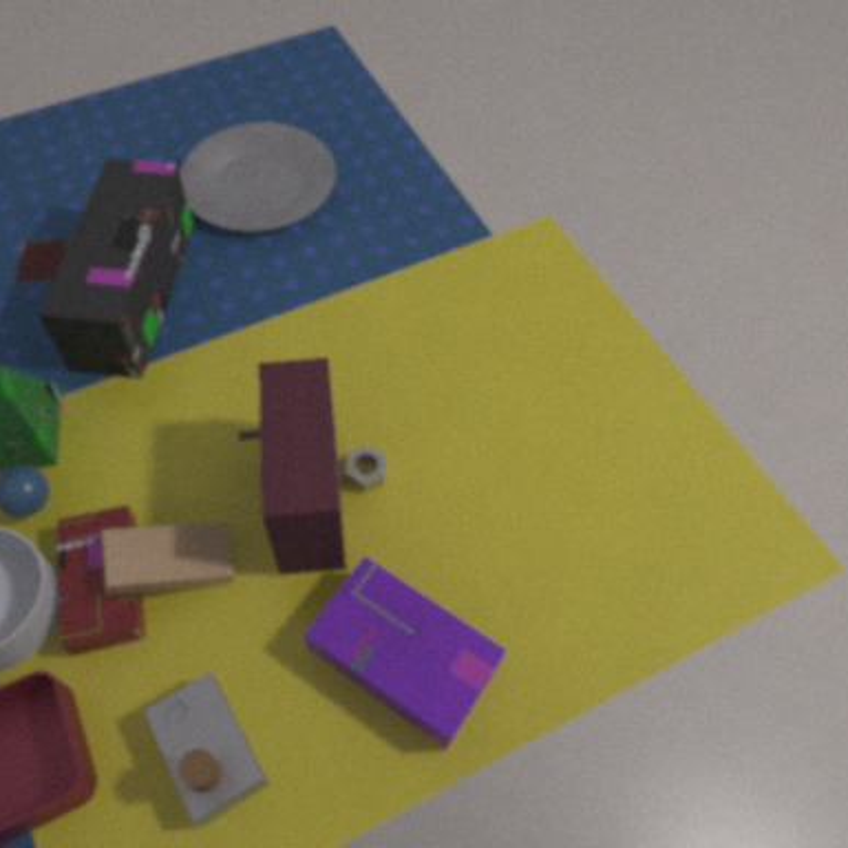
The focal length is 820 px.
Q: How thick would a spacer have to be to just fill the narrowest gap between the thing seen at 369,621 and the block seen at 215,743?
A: About 68 mm.
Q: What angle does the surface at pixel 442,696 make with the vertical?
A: About 90°.
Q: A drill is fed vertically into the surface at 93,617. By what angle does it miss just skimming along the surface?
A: About 90°.
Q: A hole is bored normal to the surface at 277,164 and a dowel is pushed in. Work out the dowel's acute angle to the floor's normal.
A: About 2°.
